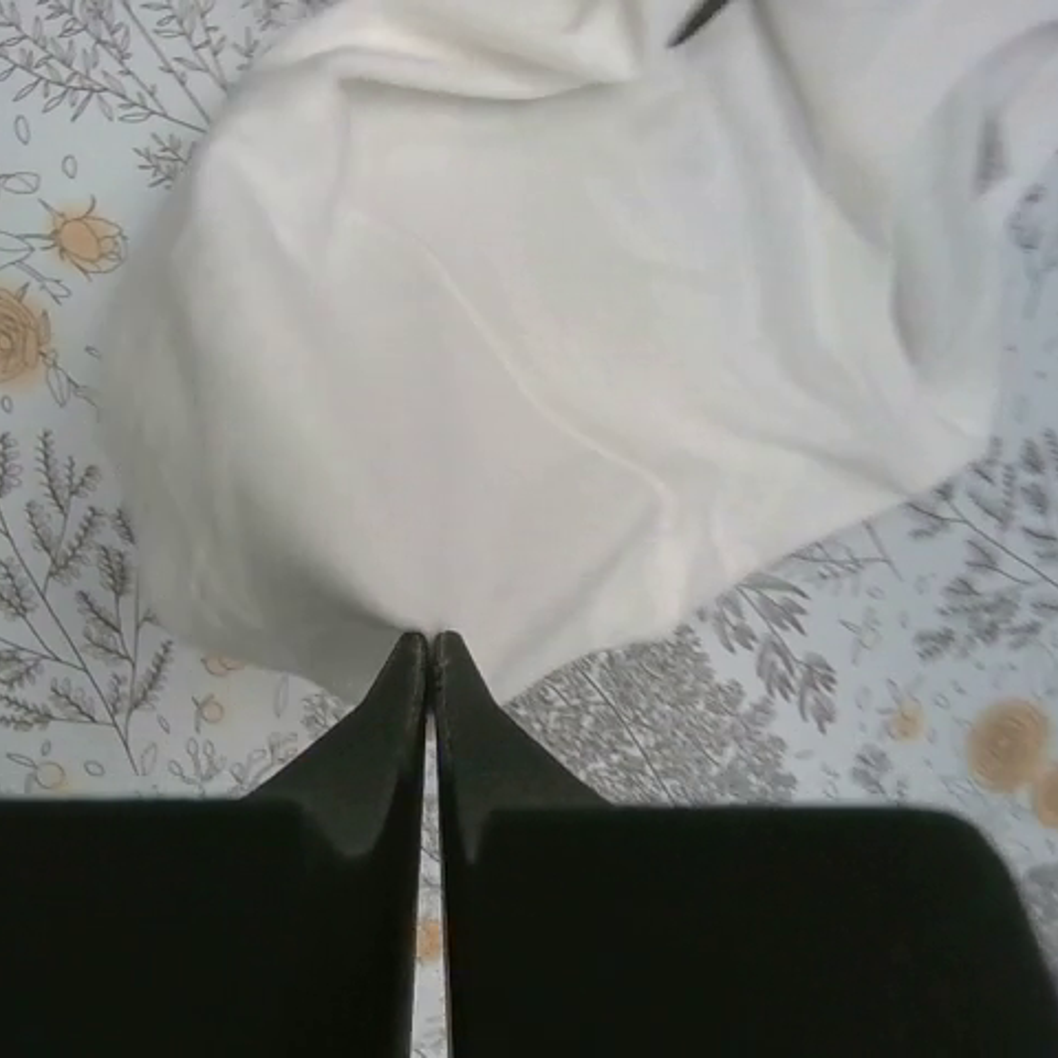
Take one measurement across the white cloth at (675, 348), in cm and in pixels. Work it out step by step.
Real size ≈ 28.9 cm
Opposite edges: (111, 348), (997, 348)
Size in pixels = 997 − 111 = 886 px
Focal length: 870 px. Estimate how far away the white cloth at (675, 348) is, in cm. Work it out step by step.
Distance from the camera = focal length × real size / size in pixels = 870 × 28.9 / 886 = 28.4 cm
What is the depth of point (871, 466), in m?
0.296
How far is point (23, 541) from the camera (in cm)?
26.5
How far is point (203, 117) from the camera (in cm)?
25.5
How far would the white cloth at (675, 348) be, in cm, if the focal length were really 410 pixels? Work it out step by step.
Distance from the camera = focal length × real size / size in pixels = 410 × 28.9 / 886 = 13.4 cm
